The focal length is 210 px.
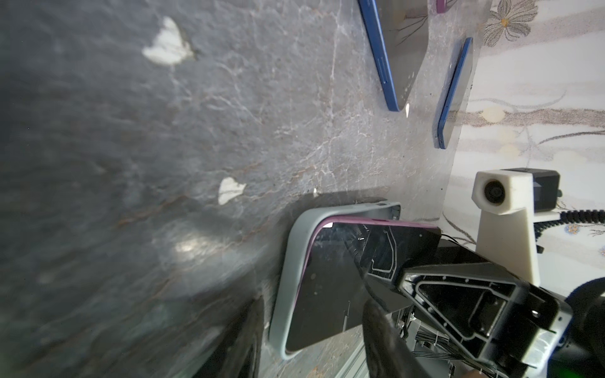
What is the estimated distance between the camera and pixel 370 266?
0.133m

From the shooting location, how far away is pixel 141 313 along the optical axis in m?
0.061

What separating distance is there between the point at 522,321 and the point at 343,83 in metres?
0.200

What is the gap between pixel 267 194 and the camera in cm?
8.8

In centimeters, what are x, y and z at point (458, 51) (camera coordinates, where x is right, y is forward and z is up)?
(21.4, 30.5, 18.2)

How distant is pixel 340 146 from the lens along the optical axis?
4.81 inches

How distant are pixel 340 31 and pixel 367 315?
0.119m

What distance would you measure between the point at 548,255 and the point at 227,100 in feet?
2.485

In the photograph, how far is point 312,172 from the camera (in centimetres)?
10.7

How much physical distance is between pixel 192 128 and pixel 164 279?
1.71 inches

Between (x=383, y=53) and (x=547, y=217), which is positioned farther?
(x=547, y=217)

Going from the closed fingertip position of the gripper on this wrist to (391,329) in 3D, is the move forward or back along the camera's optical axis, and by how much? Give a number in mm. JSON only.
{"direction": "back", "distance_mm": 21}

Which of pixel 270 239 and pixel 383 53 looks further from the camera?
pixel 383 53

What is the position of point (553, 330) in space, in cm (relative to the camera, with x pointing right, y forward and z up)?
(16.3, 14.1, -9.0)

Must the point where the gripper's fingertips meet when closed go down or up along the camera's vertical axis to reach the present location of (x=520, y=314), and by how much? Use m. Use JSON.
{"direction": "down", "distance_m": 0.037}

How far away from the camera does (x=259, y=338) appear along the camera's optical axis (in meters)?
0.095

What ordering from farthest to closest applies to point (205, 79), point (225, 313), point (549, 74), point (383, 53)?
1. point (549, 74)
2. point (383, 53)
3. point (225, 313)
4. point (205, 79)

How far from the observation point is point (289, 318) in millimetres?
98

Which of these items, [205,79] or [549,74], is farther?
[549,74]

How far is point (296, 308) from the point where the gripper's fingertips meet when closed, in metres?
0.007

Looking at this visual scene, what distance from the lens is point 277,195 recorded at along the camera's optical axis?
92 millimetres

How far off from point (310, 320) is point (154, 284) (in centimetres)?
7.5

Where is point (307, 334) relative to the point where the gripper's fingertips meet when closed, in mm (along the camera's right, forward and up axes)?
(0, 16, -21)

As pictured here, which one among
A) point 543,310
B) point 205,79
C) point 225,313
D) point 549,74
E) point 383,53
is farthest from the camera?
point 549,74

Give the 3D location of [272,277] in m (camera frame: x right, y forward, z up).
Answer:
(-0.018, 0.101, -0.041)

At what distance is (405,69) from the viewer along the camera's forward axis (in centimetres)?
14.9

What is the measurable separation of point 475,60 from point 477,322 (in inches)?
19.81
